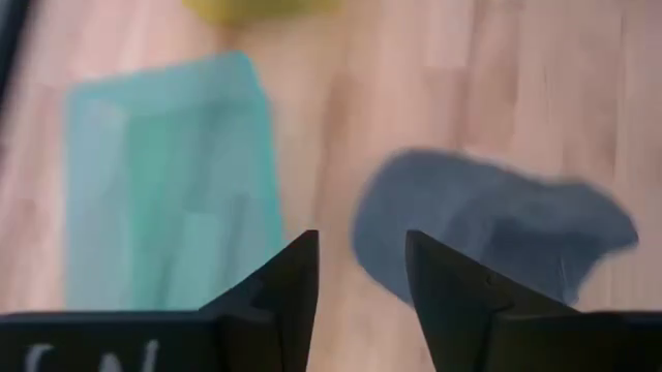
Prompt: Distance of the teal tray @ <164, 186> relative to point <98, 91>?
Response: 149mm.

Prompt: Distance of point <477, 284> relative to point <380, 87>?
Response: 321mm.

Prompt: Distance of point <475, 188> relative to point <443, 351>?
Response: 268mm.

